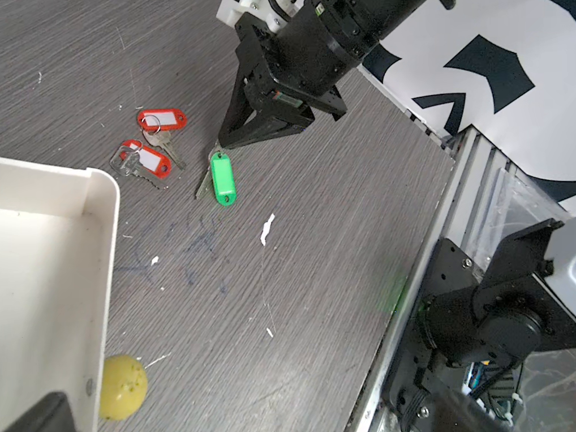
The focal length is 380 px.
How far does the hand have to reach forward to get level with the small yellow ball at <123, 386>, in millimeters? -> 61
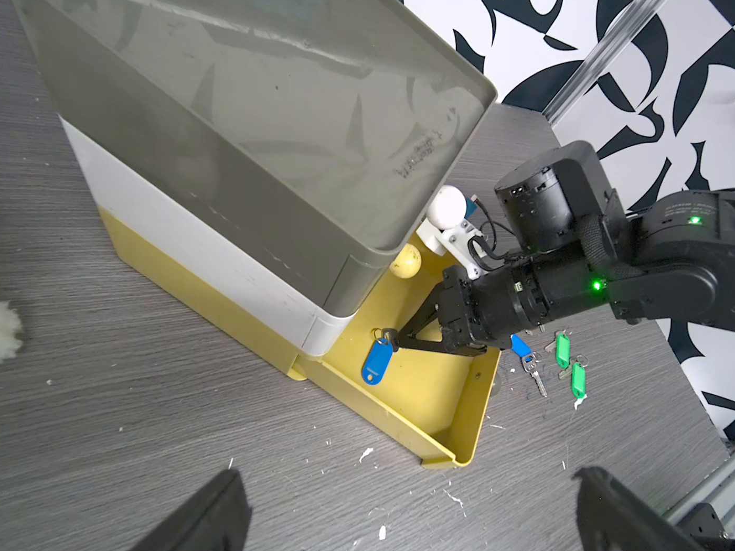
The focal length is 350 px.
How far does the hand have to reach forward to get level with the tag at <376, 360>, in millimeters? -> 232
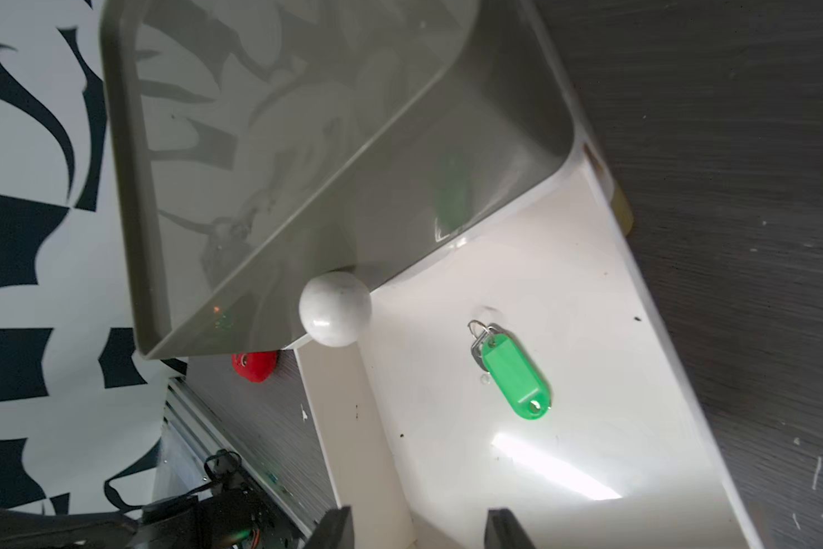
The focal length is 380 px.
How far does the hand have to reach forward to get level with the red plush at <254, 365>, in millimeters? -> 316
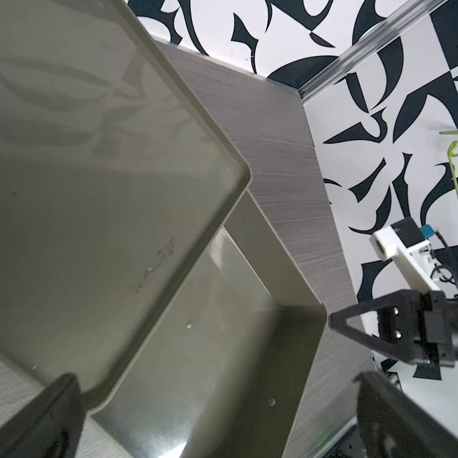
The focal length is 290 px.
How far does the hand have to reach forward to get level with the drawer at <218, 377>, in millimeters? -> 114
